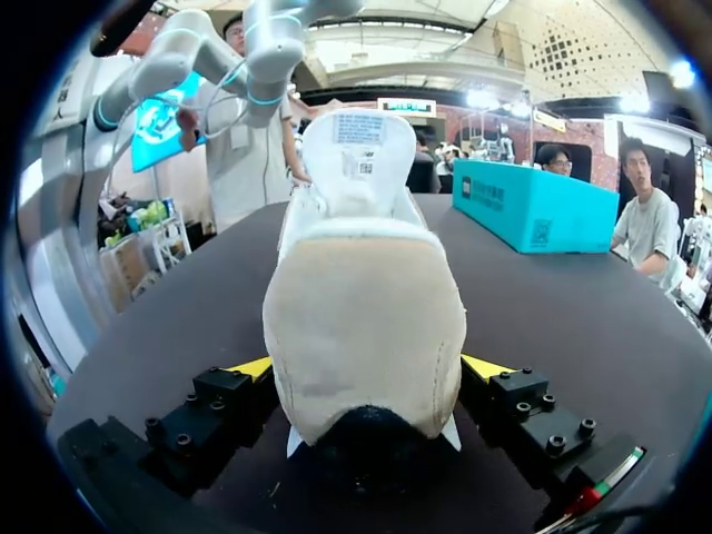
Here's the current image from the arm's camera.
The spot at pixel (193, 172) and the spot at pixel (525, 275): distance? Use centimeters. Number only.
361.6
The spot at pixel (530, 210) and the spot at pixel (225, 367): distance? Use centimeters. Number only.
42.9
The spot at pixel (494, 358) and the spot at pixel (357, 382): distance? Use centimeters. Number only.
14.2
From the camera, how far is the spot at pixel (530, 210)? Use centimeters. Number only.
29.3
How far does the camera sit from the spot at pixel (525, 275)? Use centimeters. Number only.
26.6
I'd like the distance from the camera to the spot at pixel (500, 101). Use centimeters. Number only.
444.2
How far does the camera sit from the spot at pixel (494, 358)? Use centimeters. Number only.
15.6
